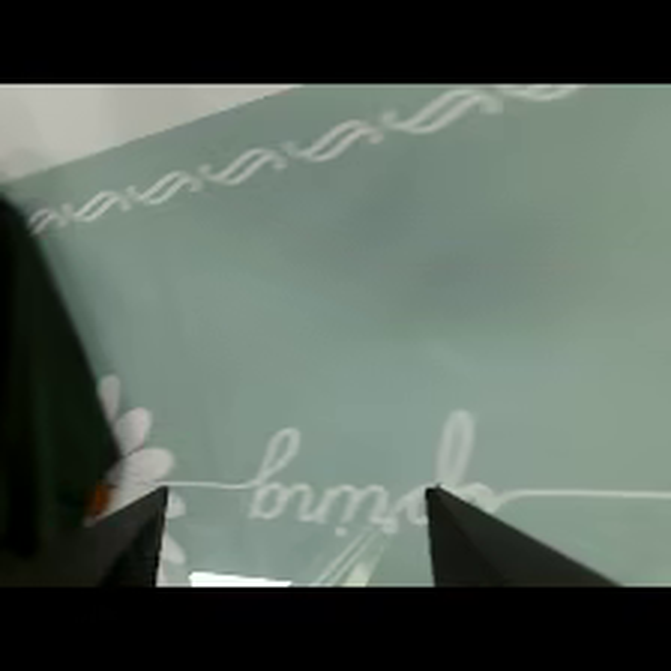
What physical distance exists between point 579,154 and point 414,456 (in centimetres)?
11.2

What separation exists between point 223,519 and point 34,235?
0.500 feet

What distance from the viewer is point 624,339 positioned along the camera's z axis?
0.206 m

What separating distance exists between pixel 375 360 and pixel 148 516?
107mm

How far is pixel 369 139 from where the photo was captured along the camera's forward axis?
0.744ft

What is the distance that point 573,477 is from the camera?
0.222 metres

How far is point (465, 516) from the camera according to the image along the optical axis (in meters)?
0.171

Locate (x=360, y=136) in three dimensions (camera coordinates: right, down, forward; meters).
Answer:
(0.023, -0.079, 0.228)

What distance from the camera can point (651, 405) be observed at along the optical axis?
0.206 meters

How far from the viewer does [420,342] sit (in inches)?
9.29

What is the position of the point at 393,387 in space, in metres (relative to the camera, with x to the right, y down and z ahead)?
(0.037, 0.005, 0.245)

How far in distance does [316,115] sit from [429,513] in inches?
5.39

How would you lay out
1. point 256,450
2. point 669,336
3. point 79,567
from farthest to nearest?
1. point 256,450
2. point 669,336
3. point 79,567

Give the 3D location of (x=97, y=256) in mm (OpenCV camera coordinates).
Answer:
(-83, -50, 295)

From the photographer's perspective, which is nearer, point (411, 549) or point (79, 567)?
point (79, 567)

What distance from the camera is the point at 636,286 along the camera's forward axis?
0.201 meters

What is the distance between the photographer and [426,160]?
0.220m

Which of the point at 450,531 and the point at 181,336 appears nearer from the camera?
the point at 450,531

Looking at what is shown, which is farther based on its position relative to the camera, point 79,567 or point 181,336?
point 181,336

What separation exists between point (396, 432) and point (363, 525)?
4.2cm

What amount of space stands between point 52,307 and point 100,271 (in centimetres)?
3.3

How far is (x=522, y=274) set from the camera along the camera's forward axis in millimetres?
216

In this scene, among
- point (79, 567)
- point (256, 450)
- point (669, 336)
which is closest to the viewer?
point (79, 567)
